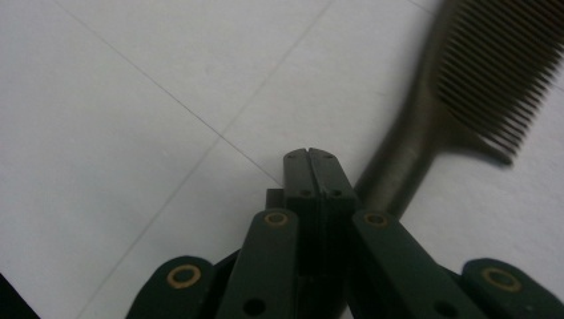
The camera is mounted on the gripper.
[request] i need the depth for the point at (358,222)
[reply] I'd say 6.9cm.
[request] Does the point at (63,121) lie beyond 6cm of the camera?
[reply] yes
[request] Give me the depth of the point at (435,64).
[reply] I'd estimate 11.1cm.
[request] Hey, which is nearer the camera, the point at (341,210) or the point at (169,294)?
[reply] It's the point at (169,294).
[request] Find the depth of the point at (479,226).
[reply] That's 10.6cm.
